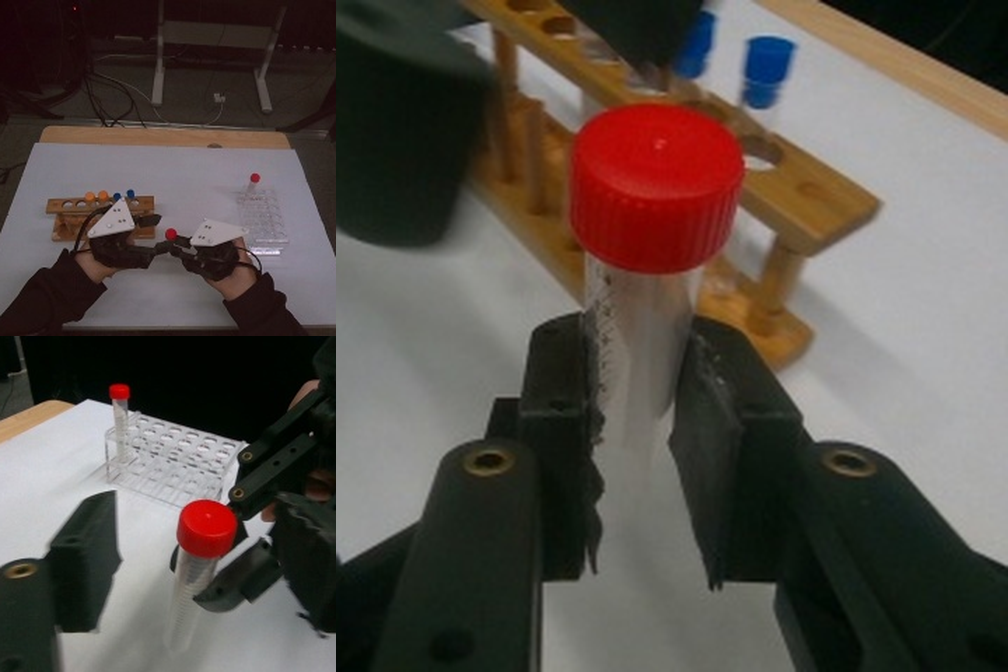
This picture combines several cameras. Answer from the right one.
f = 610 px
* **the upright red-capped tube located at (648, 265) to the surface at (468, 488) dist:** 30mm
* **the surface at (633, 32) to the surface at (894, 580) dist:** 94mm
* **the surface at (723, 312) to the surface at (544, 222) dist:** 98mm
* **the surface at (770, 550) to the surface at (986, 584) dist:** 30mm
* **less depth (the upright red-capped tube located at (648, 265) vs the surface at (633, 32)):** the upright red-capped tube located at (648, 265)
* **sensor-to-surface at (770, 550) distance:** 82mm
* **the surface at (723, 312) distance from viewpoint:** 274mm
